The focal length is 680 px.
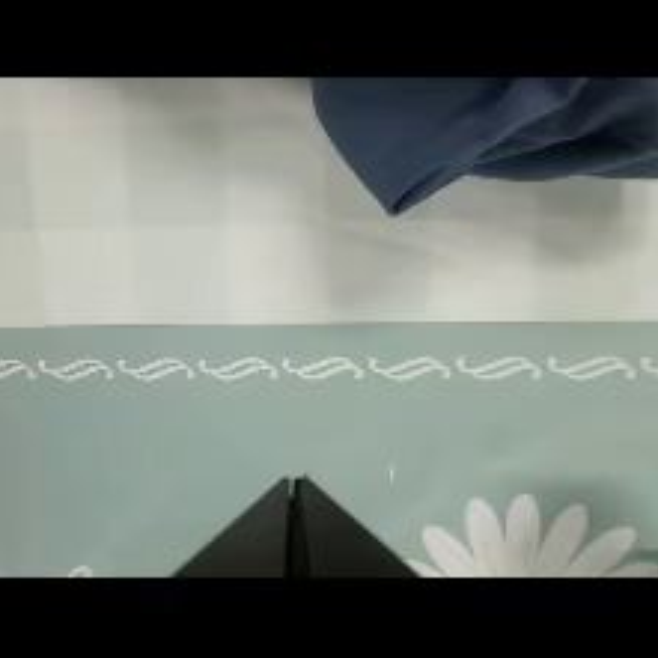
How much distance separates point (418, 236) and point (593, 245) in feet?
0.234

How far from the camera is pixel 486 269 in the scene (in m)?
0.293

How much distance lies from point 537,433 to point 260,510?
17.9 cm

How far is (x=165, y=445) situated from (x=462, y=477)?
0.137 metres

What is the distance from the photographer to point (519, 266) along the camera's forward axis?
0.292 metres

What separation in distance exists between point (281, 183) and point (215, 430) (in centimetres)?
11.3

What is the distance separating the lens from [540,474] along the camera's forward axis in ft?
1.015

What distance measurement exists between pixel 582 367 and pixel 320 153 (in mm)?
144

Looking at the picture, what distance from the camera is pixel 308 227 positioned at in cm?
29.1

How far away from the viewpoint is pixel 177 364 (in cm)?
30.3

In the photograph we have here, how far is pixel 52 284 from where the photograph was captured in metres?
0.298

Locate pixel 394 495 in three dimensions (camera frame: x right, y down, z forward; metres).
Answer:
(0.030, 0.076, 0.311)

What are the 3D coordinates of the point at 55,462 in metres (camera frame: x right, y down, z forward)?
(-0.129, 0.063, 0.312)

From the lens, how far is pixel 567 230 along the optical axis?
0.947 ft

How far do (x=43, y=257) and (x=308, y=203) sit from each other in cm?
11.9

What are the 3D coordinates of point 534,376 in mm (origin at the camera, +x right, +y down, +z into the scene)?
(89, 21, 301)

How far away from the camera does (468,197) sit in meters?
0.287

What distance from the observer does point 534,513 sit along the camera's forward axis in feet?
1.025
